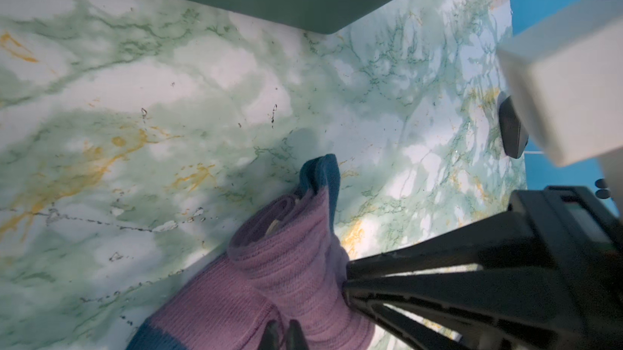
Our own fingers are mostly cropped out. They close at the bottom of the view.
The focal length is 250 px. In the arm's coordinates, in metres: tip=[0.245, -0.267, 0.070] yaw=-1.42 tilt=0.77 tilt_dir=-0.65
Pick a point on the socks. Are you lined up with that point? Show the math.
Socks: at (276, 284)
Going straight down, the gripper lands at: (227, 296)
Gap right in the picture ≈ 0.014 m
Gap up in the picture ≈ 0.009 m
Picture right, in the arm's axes = (cos(yaw), sin(yaw)) = (cos(-1.42), sin(-1.42)) = (0.150, -0.989)
Picture up, in the arm's axes = (-sin(yaw), cos(yaw)) = (0.989, 0.150)
Move = gap right × picture right + gap up × picture up = 0.014 × (0.150, -0.989) + 0.009 × (0.989, 0.150) = (0.011, -0.012) m
Target = tip + move = (0.245, -0.267) + (0.011, -0.012) = (0.256, -0.279) m
Length of the move = √(0.011² + (-0.012)²) = 0.016 m
Lined up (within 0.02 m)? 0.016 < 0.02, so yes
